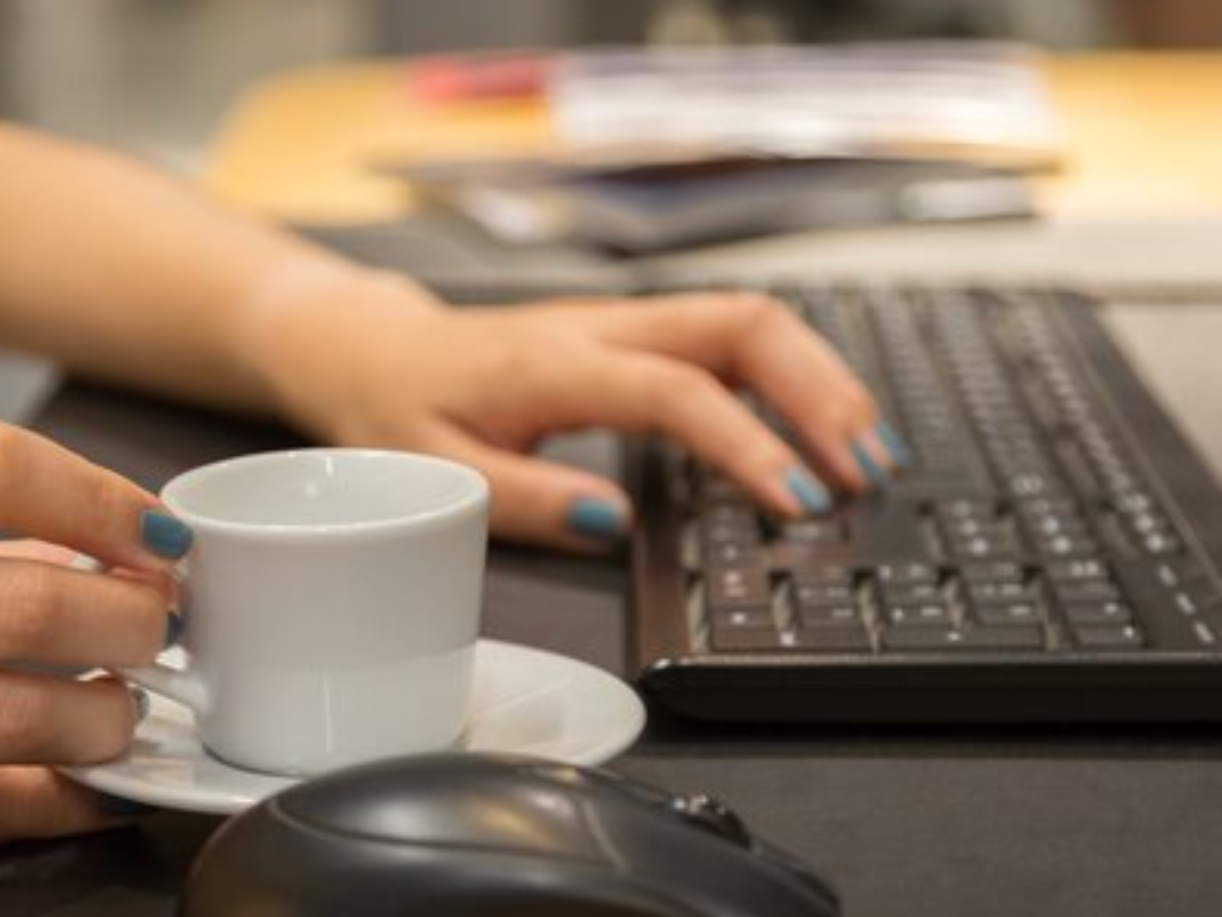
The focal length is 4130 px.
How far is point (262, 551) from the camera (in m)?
0.757
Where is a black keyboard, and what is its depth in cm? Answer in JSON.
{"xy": [974, 548], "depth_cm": 90.5}
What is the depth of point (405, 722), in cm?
77.5
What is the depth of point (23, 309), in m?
1.207
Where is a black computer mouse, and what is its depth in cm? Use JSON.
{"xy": [508, 896], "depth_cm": 69.1}
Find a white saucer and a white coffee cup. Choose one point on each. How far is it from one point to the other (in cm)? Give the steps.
White saucer: at (499, 722), depth ≈ 80.3 cm
White coffee cup: at (328, 607), depth ≈ 76.0 cm
Offset in the image plane ≈ 3.9 cm
Depth offset = 80.3 - 76.0 = 4.3 cm
Straight-line distance = sqrt(offset in the image plane^2 + depth offset^2) = sqrt(3.9^2 + 4.3^2) = 5.8 cm
